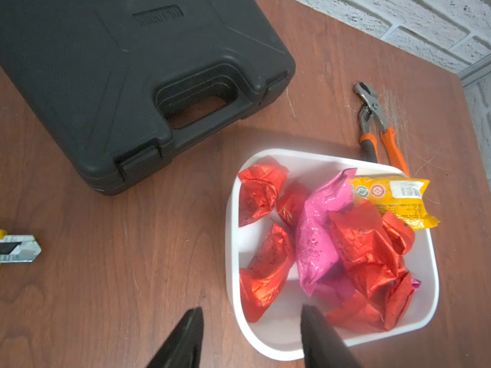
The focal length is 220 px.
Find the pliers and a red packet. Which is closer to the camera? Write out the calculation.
Pliers: at (371, 111), depth ≈ 37.8 cm
Red packet: at (264, 277), depth ≈ 20.6 cm
Comparison: 20.6 < 37.8
Closer to the camera: red packet
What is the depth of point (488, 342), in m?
0.362
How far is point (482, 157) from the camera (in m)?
0.529
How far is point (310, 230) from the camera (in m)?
0.216
